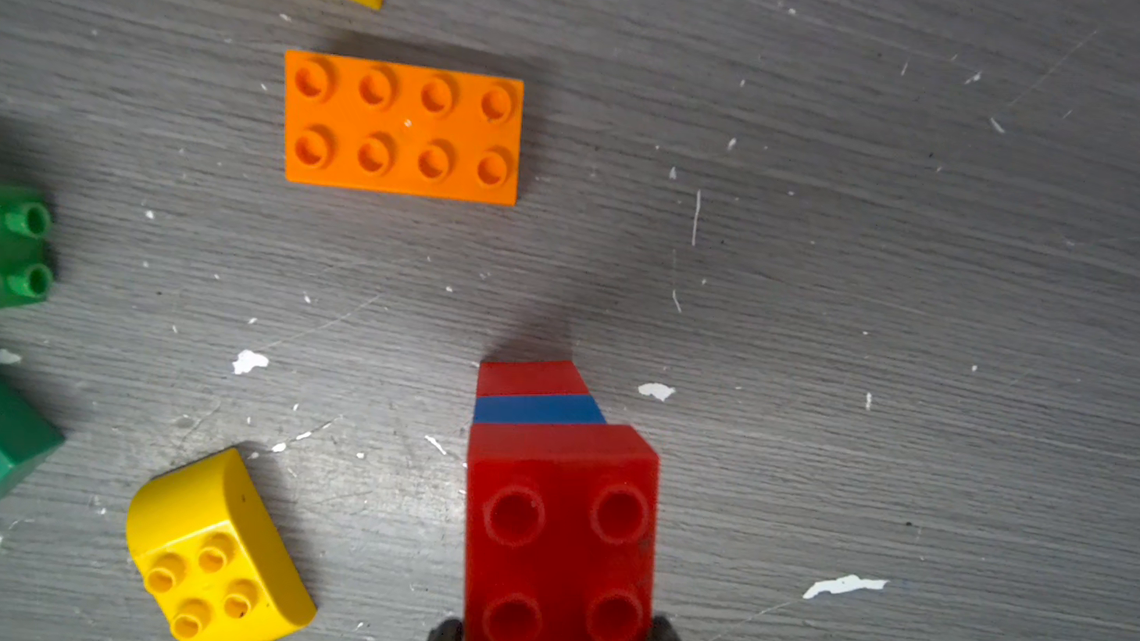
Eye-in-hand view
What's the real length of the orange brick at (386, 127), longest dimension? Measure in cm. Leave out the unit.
6.0

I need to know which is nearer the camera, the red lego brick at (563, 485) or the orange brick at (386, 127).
red lego brick

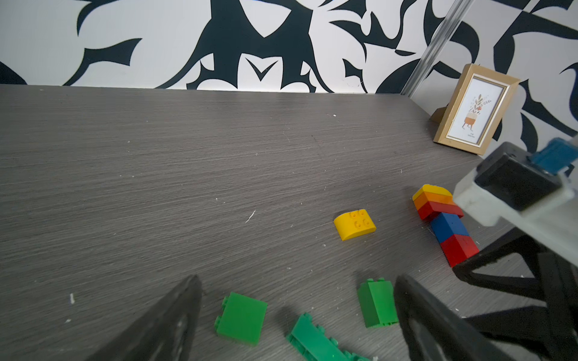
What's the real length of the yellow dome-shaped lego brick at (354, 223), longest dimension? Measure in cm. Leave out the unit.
5.7

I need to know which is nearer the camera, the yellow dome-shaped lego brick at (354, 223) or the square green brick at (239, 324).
square green brick

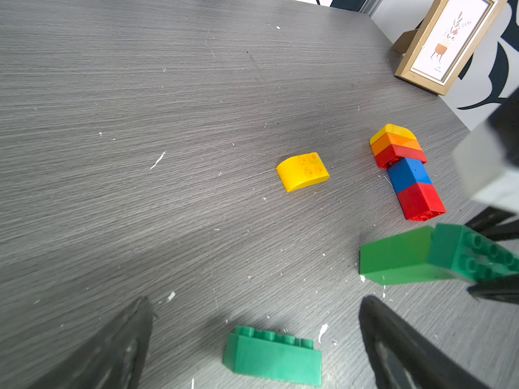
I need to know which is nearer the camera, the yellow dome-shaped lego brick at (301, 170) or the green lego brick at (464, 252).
green lego brick

